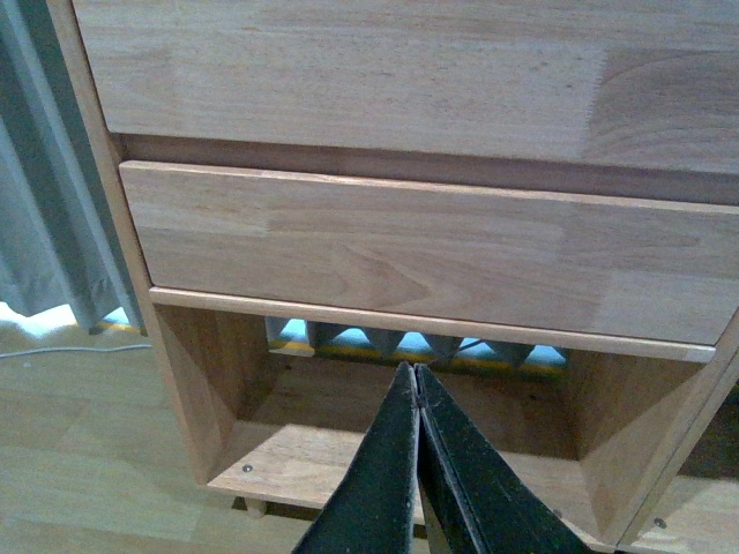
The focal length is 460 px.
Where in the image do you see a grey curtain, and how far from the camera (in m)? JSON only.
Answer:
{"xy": [46, 208], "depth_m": 0.915}

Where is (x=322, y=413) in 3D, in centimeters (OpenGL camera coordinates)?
(-7.9, -22.3, -78.8)

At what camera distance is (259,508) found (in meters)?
0.726

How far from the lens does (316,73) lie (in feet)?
1.097

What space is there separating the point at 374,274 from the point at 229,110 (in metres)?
0.182

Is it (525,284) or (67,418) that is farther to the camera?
(67,418)

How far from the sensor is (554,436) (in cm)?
75.8

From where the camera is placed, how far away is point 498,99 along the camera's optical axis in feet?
1.072

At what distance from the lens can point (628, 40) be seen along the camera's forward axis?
0.296 metres

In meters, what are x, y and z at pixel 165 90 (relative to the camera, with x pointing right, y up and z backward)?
(-0.159, 0.151, -0.358)

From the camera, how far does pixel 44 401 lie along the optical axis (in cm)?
94.3

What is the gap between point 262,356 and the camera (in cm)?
87.5

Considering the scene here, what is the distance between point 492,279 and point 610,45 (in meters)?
0.194

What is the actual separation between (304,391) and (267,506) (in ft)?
0.639

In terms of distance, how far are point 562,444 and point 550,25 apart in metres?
0.649

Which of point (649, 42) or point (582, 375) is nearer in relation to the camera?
point (649, 42)

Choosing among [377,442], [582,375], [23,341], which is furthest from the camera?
[23,341]

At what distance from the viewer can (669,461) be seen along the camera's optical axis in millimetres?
514
